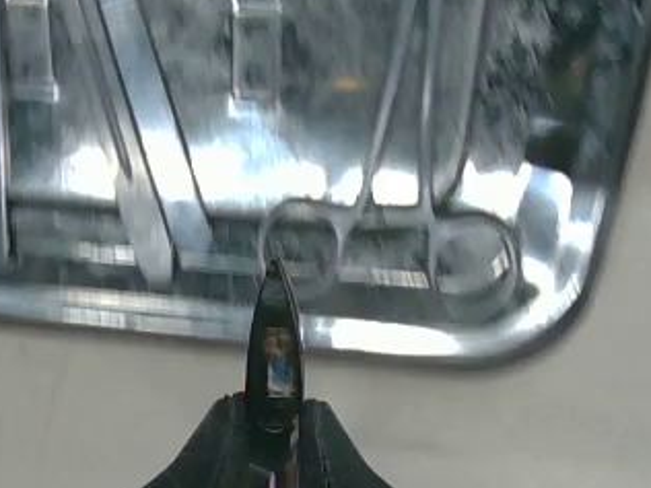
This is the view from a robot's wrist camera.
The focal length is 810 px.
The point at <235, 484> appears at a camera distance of 98 millimetres.
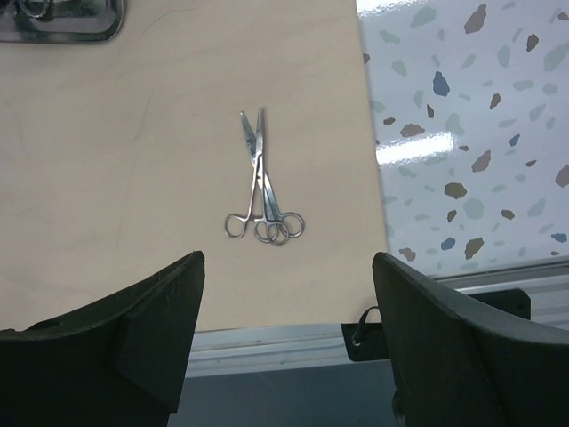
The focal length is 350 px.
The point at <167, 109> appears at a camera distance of 335 millimetres.
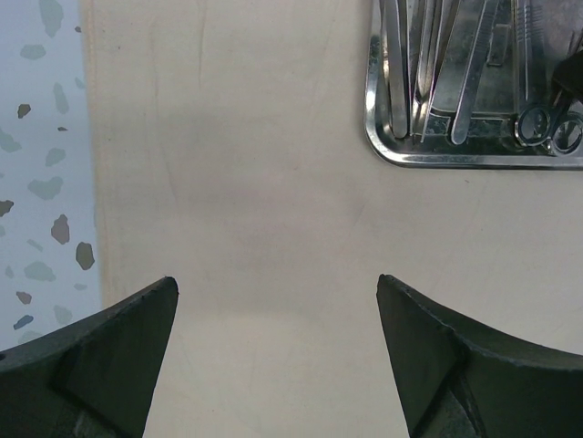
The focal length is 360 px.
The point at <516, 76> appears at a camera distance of 245 millimetres.
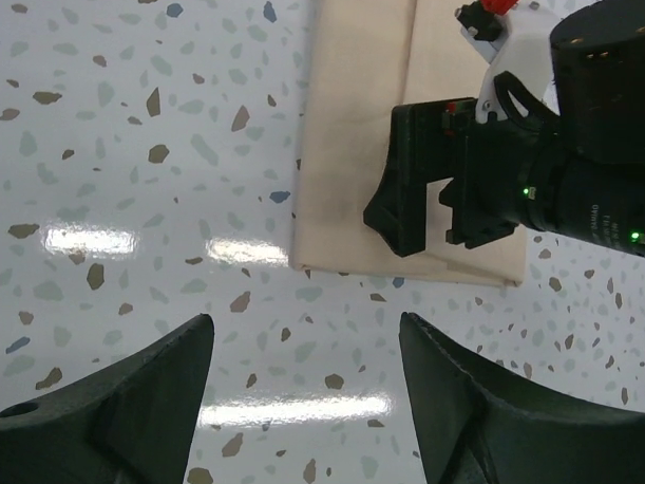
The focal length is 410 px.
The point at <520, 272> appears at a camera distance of 458 millimetres.
